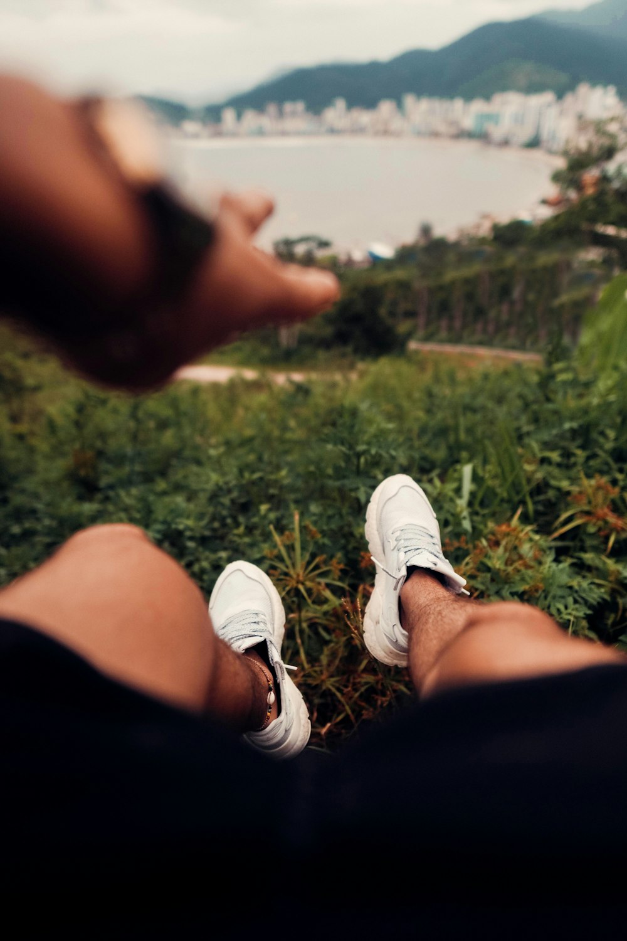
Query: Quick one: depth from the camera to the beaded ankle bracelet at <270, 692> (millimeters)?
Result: 851 millimeters
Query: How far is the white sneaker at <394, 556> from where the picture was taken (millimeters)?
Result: 965 millimeters
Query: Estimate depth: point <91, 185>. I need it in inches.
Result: 15.9 inches
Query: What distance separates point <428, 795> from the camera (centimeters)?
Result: 44.9 centimeters
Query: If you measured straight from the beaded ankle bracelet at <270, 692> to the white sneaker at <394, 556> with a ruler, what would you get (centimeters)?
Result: 26.0 centimeters
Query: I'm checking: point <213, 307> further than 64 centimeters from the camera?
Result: no
